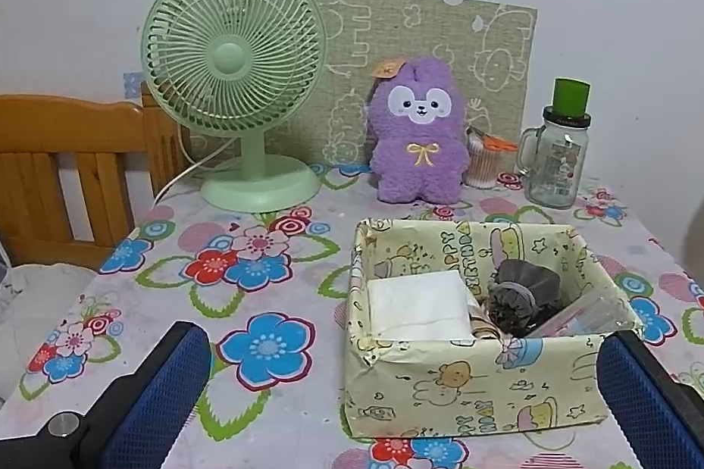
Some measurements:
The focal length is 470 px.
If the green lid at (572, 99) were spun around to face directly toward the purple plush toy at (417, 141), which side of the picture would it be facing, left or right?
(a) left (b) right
a
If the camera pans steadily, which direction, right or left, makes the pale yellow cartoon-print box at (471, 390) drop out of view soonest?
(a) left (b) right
a
